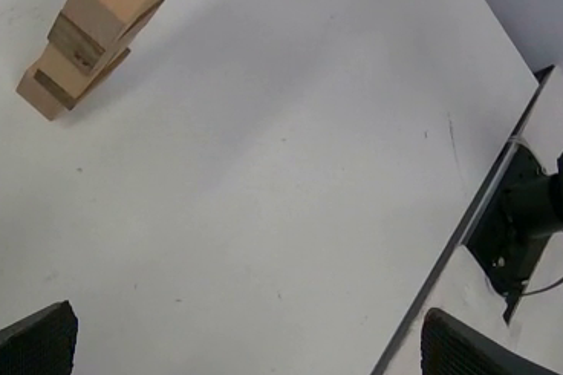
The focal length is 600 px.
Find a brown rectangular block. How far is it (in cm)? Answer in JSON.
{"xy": [31, 89], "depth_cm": 38.2}
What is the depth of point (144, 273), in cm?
41.6
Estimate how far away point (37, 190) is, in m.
0.39
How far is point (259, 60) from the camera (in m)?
0.52
